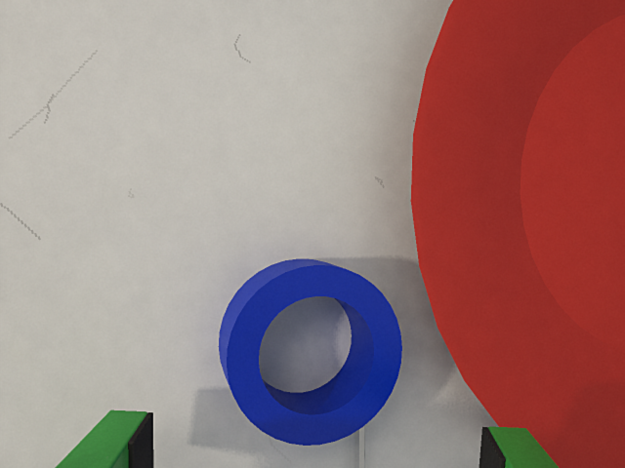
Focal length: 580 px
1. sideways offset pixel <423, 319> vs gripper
Right: 3.3 cm.
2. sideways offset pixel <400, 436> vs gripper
Right: 2.6 cm.
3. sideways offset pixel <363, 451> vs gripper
Right: 1.4 cm.
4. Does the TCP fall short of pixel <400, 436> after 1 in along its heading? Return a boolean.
True
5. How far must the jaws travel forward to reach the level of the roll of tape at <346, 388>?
Approximately 2.3 cm.
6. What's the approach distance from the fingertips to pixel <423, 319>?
Approximately 4.4 cm.
